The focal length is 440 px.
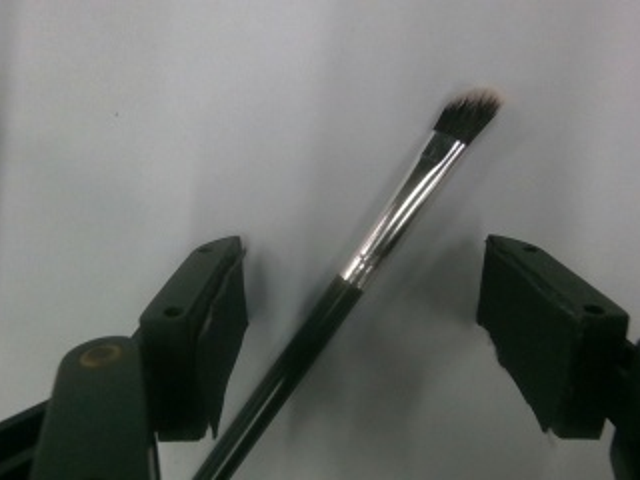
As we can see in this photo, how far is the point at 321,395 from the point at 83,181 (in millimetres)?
77

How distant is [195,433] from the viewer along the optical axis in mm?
67

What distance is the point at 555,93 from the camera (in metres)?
0.103

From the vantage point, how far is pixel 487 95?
10.3cm

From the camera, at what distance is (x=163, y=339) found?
2.48 inches

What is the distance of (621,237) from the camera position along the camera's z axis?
10.5 centimetres

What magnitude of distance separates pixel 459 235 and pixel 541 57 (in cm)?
4.7

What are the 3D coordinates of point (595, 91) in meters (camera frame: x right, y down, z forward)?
(0.066, -0.036, 0.103)

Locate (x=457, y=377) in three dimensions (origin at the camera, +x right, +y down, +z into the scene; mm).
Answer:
(34, 34, 107)

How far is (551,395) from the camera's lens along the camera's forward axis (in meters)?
0.069

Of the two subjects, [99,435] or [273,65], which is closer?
[99,435]

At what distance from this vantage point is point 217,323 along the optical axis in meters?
0.073

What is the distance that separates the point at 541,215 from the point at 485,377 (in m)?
0.042

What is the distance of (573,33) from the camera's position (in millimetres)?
102

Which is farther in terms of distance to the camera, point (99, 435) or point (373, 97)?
point (373, 97)

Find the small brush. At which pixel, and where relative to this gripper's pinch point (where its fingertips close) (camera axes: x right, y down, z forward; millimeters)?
(367, 257), offset (1, -3, -9)

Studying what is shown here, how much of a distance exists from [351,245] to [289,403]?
1.64 inches

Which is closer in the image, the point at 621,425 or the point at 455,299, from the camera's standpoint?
the point at 621,425
